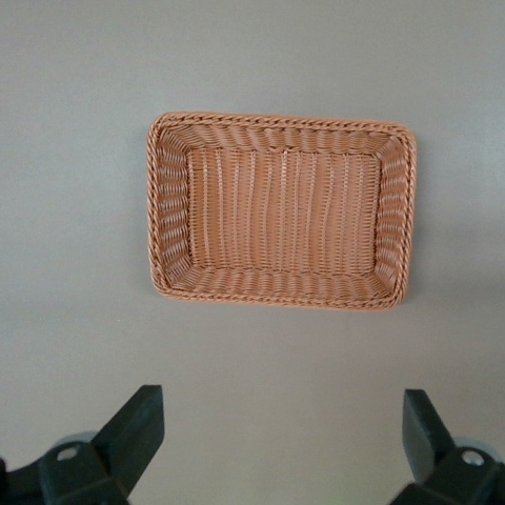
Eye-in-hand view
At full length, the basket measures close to 35 centimeters.
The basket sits 59 centimeters from the camera.
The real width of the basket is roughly 24 centimeters.
